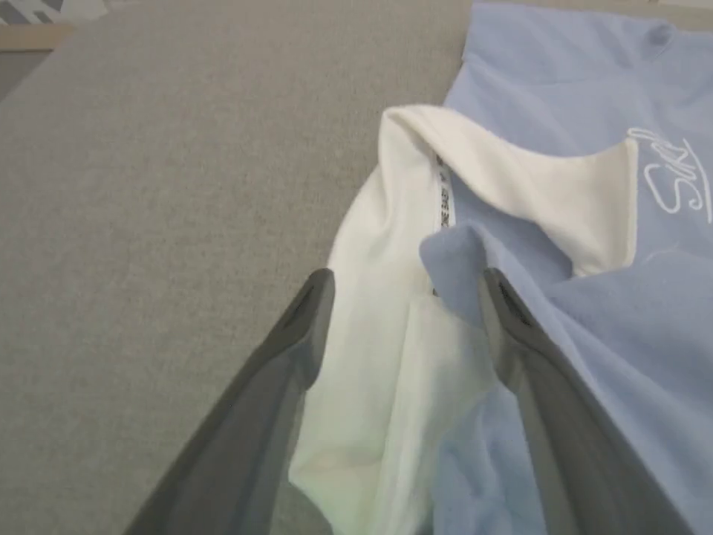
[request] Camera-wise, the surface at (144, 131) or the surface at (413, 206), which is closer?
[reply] surface at (413, 206)
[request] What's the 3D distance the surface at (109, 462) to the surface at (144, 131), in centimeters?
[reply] 18.7
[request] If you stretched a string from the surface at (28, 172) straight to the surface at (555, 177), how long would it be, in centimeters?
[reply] 30.2
